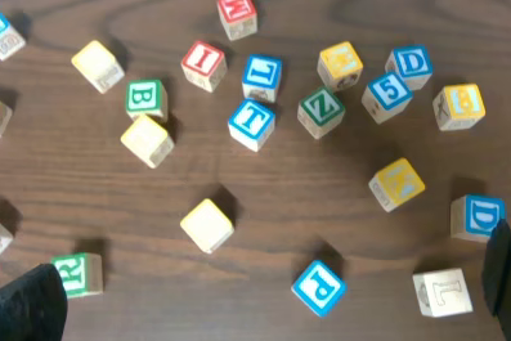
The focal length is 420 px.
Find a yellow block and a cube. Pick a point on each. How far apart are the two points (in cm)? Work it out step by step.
Yellow block: pixel (206, 224), depth ≈ 32.8 cm
Cube: pixel (319, 287), depth ≈ 31.0 cm
Offset in the image plane ≈ 9.7 cm
Depth offset = 32.8 - 31.0 = 1.8 cm
Straight-line distance = sqrt(offset in the image plane^2 + depth offset^2) = sqrt(9.7^2 + 1.8^2) = 9.9 cm
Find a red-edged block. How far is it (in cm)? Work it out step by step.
Pixel: (202, 62)
Opposite edges: (185, 56), (223, 75)
Apparent size = sqrt((223 - 185)^2 + (75 - 56)^2) = 42 px
True size ≈ 3.8 cm
Depth = focal length * true size / apparent size = 420 * 3.8 / 42 = 38.0 cm
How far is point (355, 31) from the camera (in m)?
0.42
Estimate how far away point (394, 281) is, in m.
0.34
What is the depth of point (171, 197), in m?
0.37
